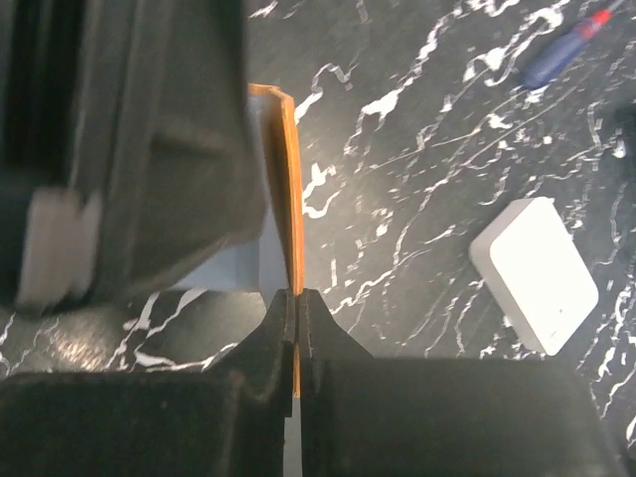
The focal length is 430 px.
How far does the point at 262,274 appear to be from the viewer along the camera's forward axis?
0.510ft

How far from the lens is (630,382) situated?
0.393 metres

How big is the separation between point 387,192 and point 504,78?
0.141m

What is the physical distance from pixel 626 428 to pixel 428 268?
26.4cm

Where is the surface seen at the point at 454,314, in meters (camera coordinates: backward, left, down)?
(-0.314, -0.099, 0.055)

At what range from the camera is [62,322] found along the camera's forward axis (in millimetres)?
215

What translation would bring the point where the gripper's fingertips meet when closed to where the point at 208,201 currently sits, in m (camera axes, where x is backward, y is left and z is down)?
(0.059, 0.017, -0.028)

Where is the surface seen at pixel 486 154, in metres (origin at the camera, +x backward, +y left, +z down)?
(-0.327, -0.126, -0.063)

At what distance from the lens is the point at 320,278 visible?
10.73 inches

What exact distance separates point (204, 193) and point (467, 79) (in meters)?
0.289

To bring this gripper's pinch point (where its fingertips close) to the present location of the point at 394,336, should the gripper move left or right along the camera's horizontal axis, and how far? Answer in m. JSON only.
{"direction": "right", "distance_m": 0.058}

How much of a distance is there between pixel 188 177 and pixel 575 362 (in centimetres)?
39.0

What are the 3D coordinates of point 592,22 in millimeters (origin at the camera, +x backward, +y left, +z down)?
(-355, -223, -175)

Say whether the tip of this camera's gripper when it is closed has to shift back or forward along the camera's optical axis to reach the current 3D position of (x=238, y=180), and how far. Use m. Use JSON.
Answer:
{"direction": "back", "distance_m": 0.048}

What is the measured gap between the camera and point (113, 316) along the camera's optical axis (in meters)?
0.224

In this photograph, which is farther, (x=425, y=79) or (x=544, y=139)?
(x=544, y=139)

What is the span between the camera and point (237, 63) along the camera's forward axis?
0.288ft

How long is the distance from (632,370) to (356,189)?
0.322 meters

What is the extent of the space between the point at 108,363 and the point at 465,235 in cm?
24.8

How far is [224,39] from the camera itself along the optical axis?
83 mm

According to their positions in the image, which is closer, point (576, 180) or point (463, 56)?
point (463, 56)

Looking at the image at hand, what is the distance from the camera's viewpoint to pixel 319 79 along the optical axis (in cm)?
27.3

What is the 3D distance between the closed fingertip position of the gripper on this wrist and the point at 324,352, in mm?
62

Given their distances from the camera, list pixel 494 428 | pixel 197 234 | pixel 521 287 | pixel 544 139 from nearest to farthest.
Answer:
pixel 494 428 < pixel 197 234 < pixel 521 287 < pixel 544 139

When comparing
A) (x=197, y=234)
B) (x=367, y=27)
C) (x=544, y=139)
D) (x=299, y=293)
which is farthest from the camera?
(x=544, y=139)

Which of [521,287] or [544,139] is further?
[544,139]

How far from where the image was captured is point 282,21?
0.864 feet
